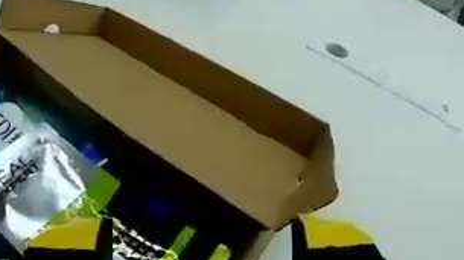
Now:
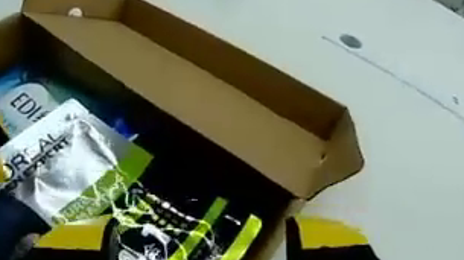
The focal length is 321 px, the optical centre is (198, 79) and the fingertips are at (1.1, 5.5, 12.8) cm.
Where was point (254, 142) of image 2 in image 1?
[229, 163]
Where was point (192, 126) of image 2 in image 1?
[159, 154]
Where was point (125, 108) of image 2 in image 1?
[95, 132]
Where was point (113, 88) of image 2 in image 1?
[83, 111]
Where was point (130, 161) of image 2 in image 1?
[97, 188]
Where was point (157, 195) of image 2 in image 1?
[124, 223]
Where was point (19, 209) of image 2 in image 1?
out of view
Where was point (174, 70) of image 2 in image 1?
[152, 86]
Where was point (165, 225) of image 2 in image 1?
[131, 253]
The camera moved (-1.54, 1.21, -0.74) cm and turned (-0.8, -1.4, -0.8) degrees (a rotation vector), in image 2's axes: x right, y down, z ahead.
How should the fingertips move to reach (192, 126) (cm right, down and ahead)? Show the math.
Match in image 1: (159, 154)
Lens distortion: small
Corrected for the turn = (159, 154) rotated by (0.8, 1.4, 0.8) degrees = (166, 149)
Shift in x = 166 - 192 = -26 px
Pixels from centre = 166 - 198 = -32 px
Depth = (focal length * move right - pixels from centre * move ahead) / shift = (321 * (-1.54) - (-32) * (-0.74)) / (-26) = (-494.34 - 23.68) / (-26) = -518.02 / (-26) = 19.9 cm
Right of the camera = (x - centre x) * depth / focal length = (192 - 198) * 19.9 / 321 = -0.4 cm
Down from the camera = (y - centre y) * depth / focal length = (126 - 79) * 19.9 / 321 = 2.9 cm
Offset = (right, down, depth) - fingertips = (-0.4, 2.9, 19.9) - (1.1, 5.5, 12.8) = (-1.5, -2.6, 7.1) cm
Would the fingertips close on that exact spot? no
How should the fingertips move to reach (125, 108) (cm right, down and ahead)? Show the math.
Match in image 1: (95, 132)
Lens distortion: too large to triangulate
Estimated depth: about 22.7 cm
Right of the camera = (x - centre x) * depth / focal length = (125 - 198) * 22.7 / 321 = -5.2 cm
Down from the camera = (y - centre y) * depth / focal length = (108 - 79) * 22.7 / 321 = 2.1 cm
Offset = (right, down, depth) - fingertips = (-5.2, 2.1, 22.7) - (1.1, 5.5, 12.8) = (-6.3, -3.4, 9.9) cm
Would the fingertips close on that exact spot? no
